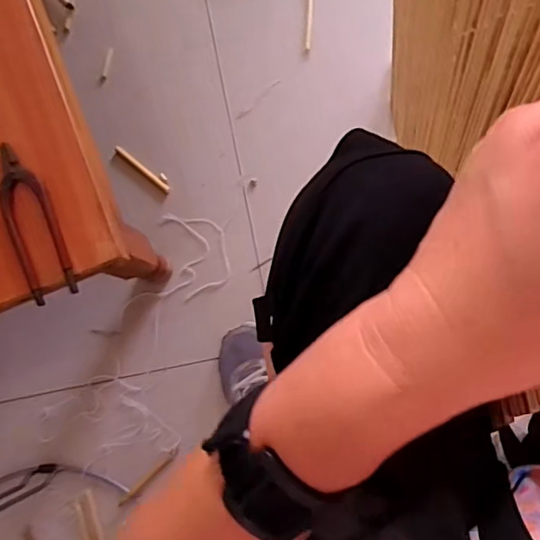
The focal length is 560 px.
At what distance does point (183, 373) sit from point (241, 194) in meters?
0.252

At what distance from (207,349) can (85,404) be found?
0.185 meters

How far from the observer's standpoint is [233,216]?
2.495 ft

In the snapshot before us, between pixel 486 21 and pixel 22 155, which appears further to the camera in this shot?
pixel 22 155

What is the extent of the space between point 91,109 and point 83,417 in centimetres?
41.4

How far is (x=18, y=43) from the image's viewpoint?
57.1cm

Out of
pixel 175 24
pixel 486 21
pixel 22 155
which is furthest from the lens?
pixel 175 24

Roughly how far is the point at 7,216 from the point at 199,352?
29.7 cm

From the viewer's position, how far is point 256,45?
78.8cm

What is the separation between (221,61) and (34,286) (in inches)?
16.65

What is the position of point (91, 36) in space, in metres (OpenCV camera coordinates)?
(-0.239, -0.315, 0.825)

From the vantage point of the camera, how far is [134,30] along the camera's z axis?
0.827m

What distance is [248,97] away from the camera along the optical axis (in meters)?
0.781

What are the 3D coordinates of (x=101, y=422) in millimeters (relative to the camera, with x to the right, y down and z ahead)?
(-221, 209, 751)

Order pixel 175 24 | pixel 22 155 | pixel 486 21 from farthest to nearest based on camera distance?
pixel 175 24 → pixel 22 155 → pixel 486 21

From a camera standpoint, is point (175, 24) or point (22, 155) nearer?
point (22, 155)

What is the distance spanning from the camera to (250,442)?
0.202 metres

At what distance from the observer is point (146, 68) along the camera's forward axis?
813 millimetres

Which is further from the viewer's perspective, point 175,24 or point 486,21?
point 175,24

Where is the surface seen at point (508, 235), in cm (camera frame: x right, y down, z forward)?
(6.6, -0.9, 14.7)

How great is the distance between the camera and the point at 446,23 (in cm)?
42.2

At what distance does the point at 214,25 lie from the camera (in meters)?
0.801

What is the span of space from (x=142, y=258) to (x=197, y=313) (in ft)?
0.395
